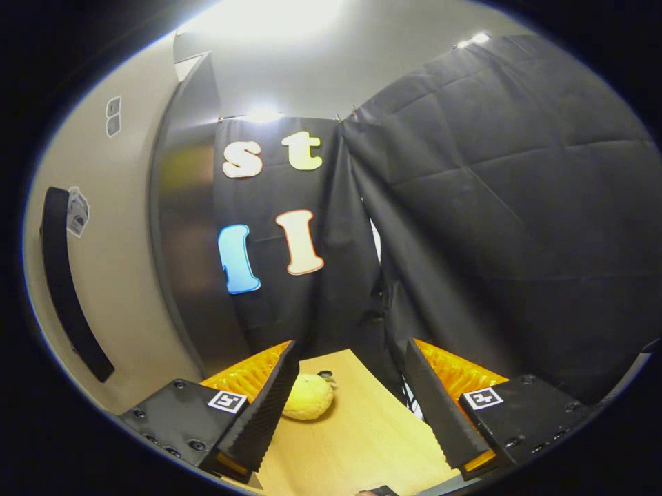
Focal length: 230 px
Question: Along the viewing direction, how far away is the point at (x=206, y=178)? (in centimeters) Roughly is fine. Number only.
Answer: 46

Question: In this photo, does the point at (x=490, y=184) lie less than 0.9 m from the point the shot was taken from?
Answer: Yes.

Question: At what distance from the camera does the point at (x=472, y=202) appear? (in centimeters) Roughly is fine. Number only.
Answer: 53

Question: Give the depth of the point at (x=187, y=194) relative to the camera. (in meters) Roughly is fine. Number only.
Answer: 0.34

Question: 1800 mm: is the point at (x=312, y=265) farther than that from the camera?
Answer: No.

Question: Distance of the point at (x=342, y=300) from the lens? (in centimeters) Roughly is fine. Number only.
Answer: 100

